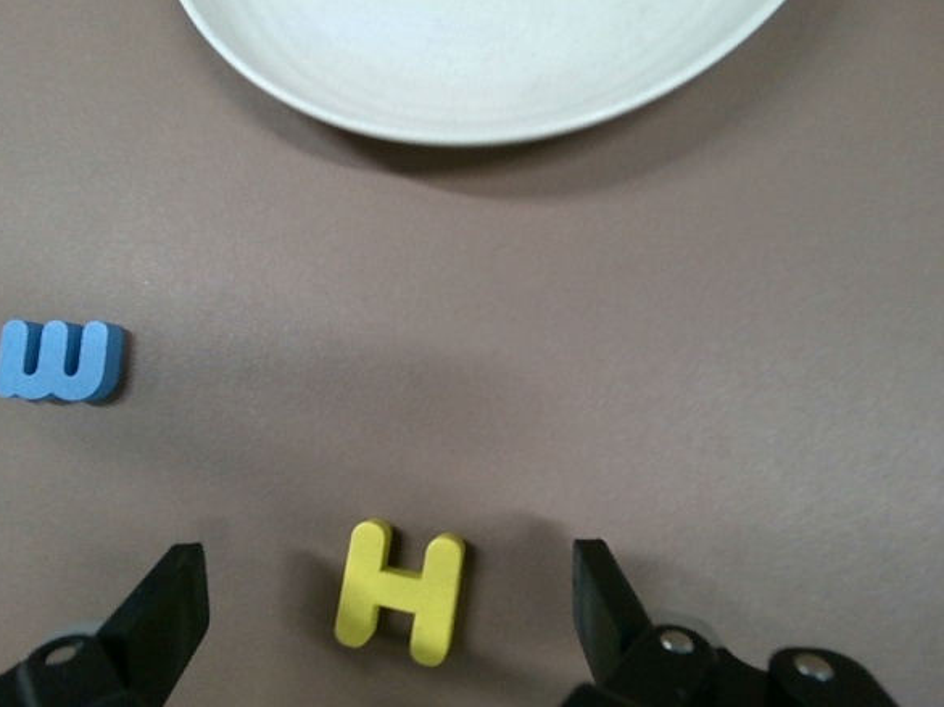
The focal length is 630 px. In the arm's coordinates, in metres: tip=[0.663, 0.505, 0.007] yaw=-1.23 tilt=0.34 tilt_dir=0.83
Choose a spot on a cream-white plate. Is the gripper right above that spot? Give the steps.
Cream-white plate: at (448, 39)
Where the gripper would land: (393, 547)
Error right in the image ~ 0.019 m
Error up in the image ~ 0.148 m
Image right, in the arm's axes = (cos(yaw), sin(yaw)) = (cos(-1.23), sin(-1.23)) = (0.334, -0.942)
Image up, in the arm's axes = (-sin(yaw), cos(yaw)) = (0.942, 0.334)
Move = error right * image right + error up * image up = 0.019 * (0.334, -0.942) + 0.148 * (0.942, 0.334) = (0.146, 0.032) m
Target = tip + move = (0.663, 0.505) + (0.146, 0.032) = (0.809, 0.537) m
Length of the move = sqrt(0.146**2 + 0.032**2) = 0.149 m
Lined up (within 0.02 m)? 0.149 >= 0.02, so no
